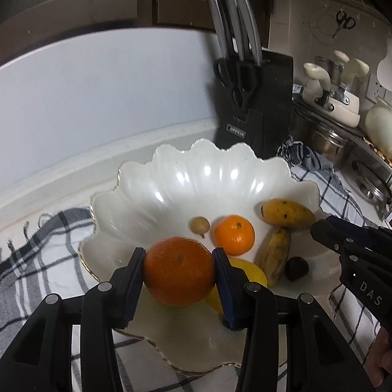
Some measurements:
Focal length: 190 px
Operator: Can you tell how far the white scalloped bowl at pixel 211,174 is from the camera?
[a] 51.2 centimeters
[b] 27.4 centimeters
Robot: [b] 27.4 centimeters
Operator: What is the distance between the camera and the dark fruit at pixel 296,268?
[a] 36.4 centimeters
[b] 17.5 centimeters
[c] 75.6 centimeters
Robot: [b] 17.5 centimeters
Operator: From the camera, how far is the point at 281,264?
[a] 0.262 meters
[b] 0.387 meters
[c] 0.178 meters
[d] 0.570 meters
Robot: [c] 0.178 meters
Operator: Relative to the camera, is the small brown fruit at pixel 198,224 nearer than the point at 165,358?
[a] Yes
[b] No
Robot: [b] No
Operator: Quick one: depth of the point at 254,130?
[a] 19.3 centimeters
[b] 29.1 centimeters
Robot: [b] 29.1 centimeters
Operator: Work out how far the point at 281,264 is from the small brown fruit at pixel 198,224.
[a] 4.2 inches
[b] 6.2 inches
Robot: [a] 4.2 inches
